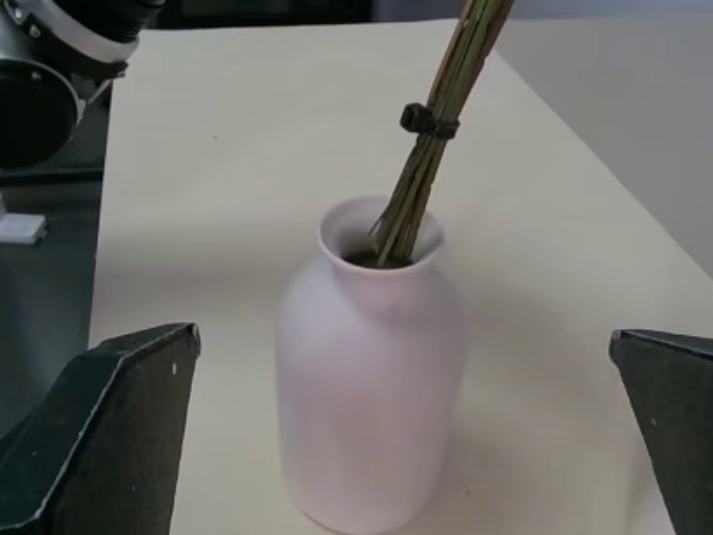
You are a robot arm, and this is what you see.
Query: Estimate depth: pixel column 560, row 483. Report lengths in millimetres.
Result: Measured from the camera, pixel column 560, row 483 is 321 millimetres away.
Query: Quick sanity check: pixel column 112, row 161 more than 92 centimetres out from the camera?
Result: no
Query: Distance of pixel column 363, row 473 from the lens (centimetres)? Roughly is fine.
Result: The range from the camera to pixel column 363, row 473 is 27 centimetres.
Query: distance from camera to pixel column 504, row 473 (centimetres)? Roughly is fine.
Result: In this image, the depth of pixel column 504, row 473 is roughly 32 centimetres.
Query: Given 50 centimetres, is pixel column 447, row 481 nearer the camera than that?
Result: yes
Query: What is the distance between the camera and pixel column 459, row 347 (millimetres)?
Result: The distance from the camera to pixel column 459, row 347 is 256 millimetres.
